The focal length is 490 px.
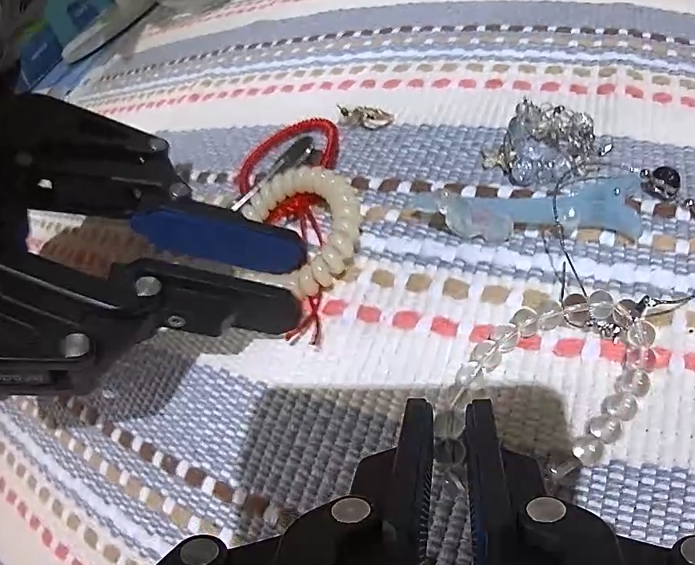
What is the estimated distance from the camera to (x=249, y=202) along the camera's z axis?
202 millimetres

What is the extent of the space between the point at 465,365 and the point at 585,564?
0.08m

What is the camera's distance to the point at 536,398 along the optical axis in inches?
4.91

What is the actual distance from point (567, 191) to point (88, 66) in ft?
1.78

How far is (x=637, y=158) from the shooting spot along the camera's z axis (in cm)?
15.7

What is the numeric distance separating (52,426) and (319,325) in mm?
137

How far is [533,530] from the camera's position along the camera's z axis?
7.2 cm

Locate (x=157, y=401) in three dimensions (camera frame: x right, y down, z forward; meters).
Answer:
(-0.073, 0.043, 0.172)

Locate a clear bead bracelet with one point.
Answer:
[613,402]

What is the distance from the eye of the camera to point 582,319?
13.2 centimetres

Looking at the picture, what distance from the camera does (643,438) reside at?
0.351ft

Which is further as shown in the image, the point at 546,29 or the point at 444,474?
the point at 546,29

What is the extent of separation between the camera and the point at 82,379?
0.12 metres

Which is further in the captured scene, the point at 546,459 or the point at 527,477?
the point at 546,459

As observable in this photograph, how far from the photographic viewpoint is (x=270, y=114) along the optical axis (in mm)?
251

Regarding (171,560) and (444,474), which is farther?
(444,474)

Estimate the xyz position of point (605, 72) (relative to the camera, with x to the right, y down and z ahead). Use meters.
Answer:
(0.113, -0.097, 0.187)

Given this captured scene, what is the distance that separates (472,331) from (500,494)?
2.58 inches

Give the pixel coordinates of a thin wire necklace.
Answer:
(669, 250)
